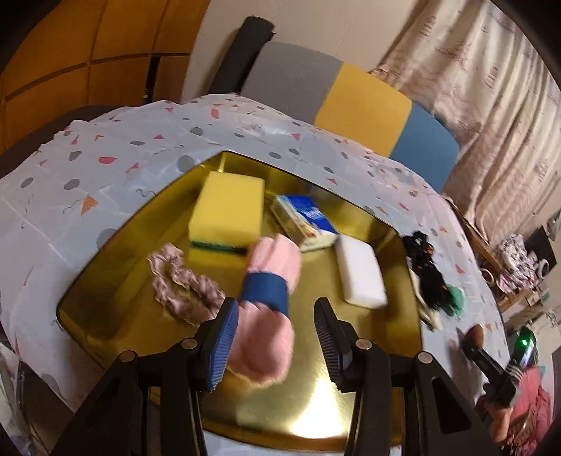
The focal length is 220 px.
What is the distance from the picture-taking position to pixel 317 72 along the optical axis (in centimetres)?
72.0

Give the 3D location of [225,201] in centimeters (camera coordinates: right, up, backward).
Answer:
(-5.3, 4.6, -22.2)

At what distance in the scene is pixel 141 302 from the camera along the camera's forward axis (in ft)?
0.496

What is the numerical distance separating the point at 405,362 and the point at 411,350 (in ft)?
0.438

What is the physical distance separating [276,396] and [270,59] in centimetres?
112.8

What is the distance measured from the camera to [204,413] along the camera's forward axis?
4.49 inches

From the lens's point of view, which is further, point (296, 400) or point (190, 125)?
point (190, 125)

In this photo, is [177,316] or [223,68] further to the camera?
[223,68]

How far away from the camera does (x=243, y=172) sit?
28.4 cm

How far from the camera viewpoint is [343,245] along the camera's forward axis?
260 mm

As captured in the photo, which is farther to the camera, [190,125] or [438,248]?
[438,248]

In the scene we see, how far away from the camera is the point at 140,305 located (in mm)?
149

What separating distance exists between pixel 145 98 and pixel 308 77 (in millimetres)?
838

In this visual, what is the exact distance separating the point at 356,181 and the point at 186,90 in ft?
4.217

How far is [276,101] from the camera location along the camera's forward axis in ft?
2.674

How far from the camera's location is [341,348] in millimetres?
73

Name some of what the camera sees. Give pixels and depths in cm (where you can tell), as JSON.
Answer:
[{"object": "gold tray", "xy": [350, 396], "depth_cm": 15.4}, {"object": "blue band", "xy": [270, 304]}, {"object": "white sponge", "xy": [362, 276], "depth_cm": 22.9}, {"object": "mauve scrunchie", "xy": [182, 283], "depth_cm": 16.8}, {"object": "tissue pack", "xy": [304, 225], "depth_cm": 23.5}, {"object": "yellow sponge", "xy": [228, 214], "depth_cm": 21.3}]

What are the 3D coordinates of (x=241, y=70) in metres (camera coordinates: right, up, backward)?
(-0.168, 0.858, -0.795)
